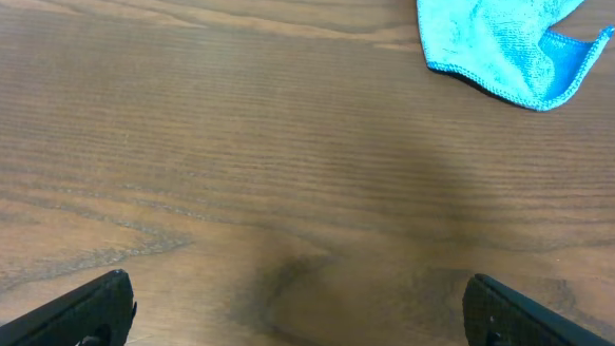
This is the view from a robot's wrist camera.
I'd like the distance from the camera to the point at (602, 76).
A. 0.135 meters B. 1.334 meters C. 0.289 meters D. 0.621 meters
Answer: C
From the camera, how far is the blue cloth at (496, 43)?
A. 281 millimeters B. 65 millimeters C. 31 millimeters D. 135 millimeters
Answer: A
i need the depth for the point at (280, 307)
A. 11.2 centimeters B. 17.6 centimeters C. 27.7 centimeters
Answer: B
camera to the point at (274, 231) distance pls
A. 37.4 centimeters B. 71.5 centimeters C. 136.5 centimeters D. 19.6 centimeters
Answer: D
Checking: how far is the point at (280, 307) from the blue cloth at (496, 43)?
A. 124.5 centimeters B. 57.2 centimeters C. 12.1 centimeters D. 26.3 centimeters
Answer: D
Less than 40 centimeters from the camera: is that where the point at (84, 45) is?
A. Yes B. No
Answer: A
